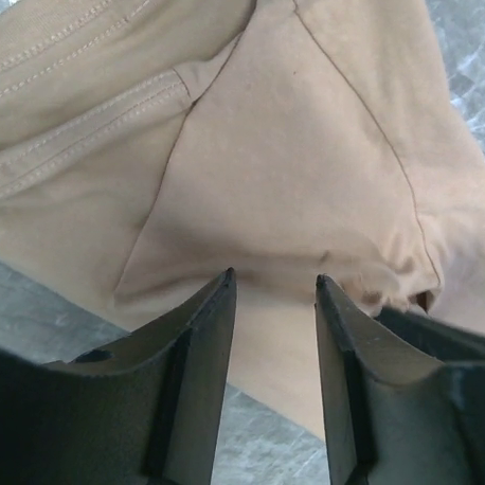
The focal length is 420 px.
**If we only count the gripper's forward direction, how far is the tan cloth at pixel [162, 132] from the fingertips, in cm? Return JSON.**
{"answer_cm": 7}

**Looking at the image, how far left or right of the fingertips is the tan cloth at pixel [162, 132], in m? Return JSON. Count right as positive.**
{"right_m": -0.05}

